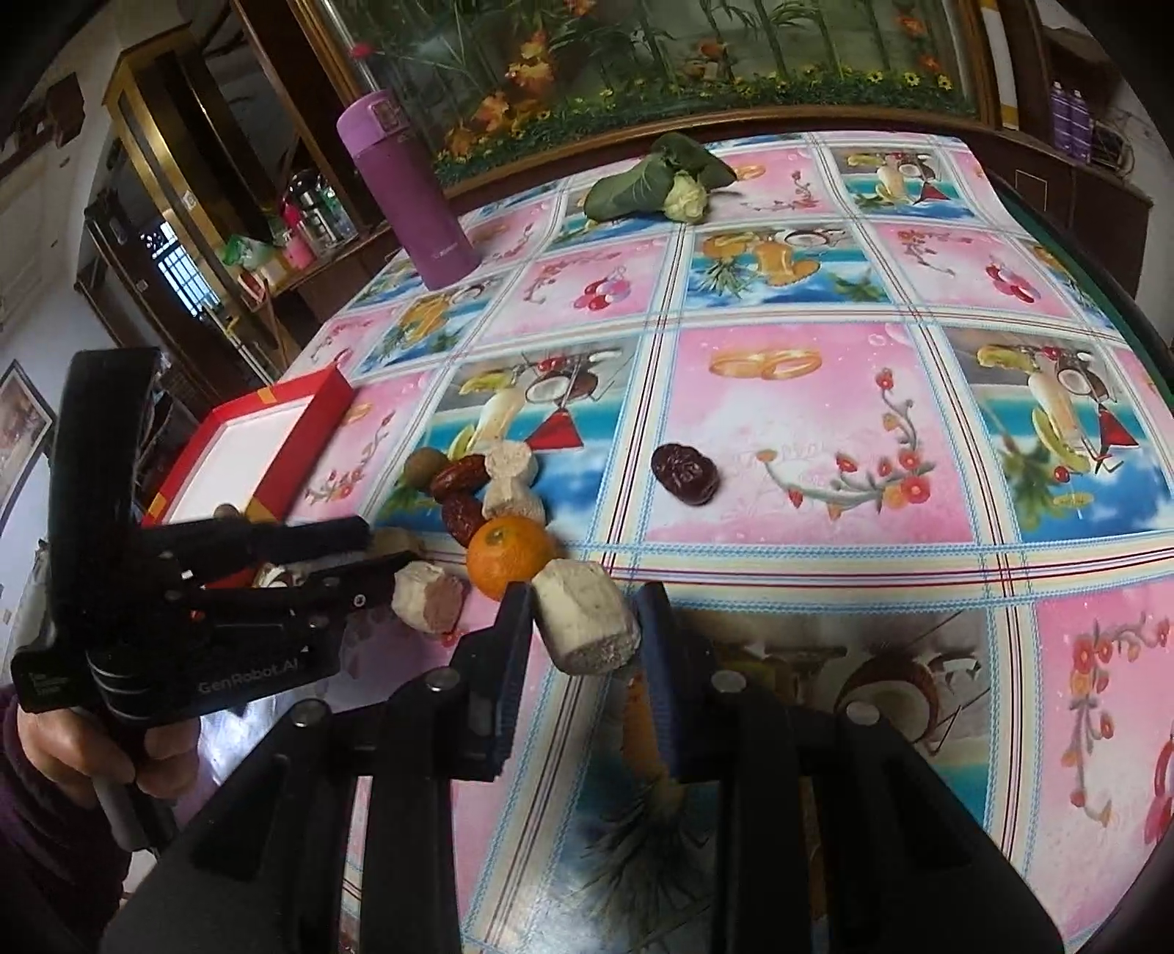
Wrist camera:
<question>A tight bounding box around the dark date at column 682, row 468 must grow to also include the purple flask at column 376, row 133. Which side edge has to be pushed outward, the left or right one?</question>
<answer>left</answer>
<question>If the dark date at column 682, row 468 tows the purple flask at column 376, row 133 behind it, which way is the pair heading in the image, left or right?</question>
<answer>right</answer>
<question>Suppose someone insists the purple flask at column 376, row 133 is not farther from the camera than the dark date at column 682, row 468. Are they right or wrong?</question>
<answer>wrong</answer>
